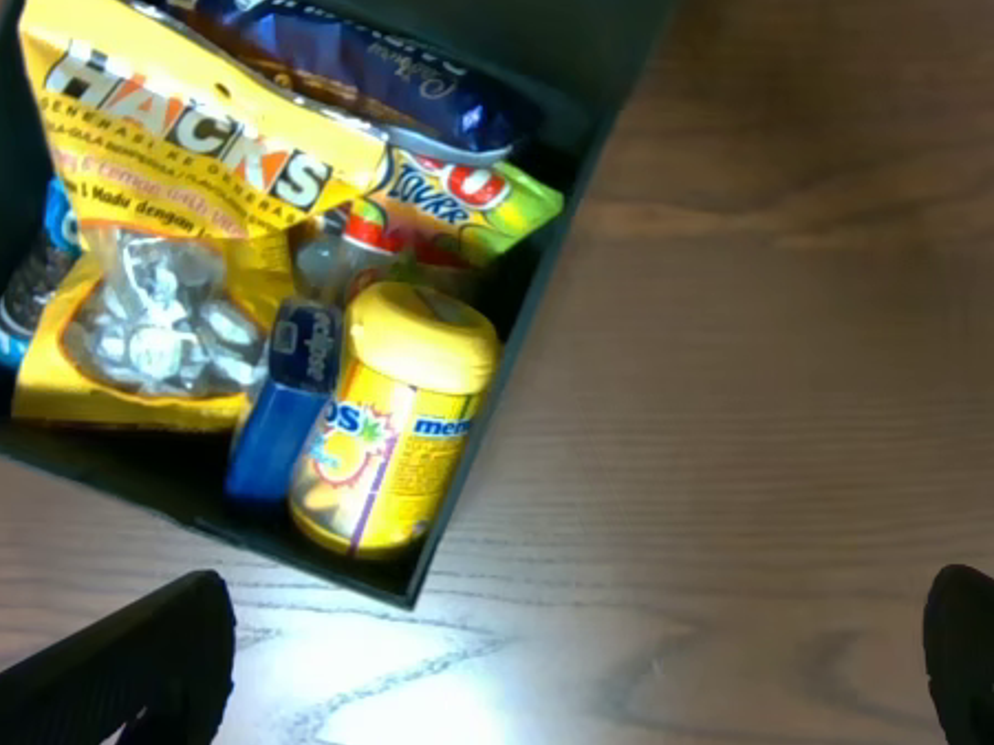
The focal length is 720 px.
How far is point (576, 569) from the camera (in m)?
0.33
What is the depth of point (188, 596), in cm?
8.8
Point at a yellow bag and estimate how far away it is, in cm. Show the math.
Location: (190, 179)
Edges: (196, 429), (203, 43)
Size in pixels = sqrt((203 - 196)**2 + (429 - 43)**2) = 386 px
True size ~ 13.8 cm
Distance = focal length * true size / size in pixels = 720 * 13.8 / 386 = 25.7 cm
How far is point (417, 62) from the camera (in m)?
0.24
